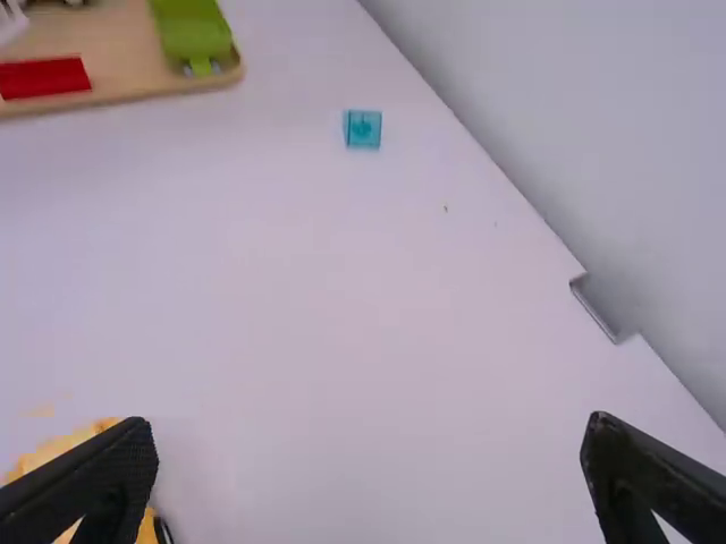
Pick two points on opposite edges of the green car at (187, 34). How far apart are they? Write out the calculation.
True size ≈ 6.2 cm
Opposite edges: (162, 42), (226, 24)
Size in pixels = √((226 − 162)² + (42 − 24)²) = 66 px
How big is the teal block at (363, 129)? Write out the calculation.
True size ≈ 3.6 cm
Opposite edges: (344, 129), (381, 129)
Size in pixels = 381 − 344 = 37 px
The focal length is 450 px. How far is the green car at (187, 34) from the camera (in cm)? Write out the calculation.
Distance from the camera = focal length × true size ÷ size in pixels = 450 × 6.2 ÷ 66 = 42.3 cm
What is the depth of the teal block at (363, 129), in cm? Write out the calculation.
Distance from the camera = focal length × true size ÷ size in pixels = 450 × 3.6 ÷ 37 = 43.8 cm
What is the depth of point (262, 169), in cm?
38.7
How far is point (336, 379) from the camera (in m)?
0.300
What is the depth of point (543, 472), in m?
0.295
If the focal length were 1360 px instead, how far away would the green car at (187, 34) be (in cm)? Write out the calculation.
Distance from the camera = focal length × true size ÷ size in pixels = 1360 × 6.2 ÷ 66 = 127.8 cm
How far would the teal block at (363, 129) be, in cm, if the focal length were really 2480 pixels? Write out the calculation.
Distance from the camera = focal length × true size ÷ size in pixels = 2480 × 3.6 ÷ 37 = 241.3 cm
